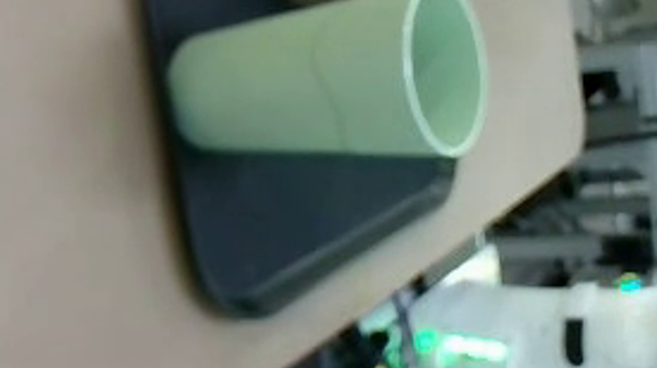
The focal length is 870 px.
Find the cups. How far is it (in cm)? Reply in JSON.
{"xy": [323, 82], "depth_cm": 40.7}
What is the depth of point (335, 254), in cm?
59.6
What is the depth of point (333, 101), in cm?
40.8
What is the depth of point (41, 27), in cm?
40.4
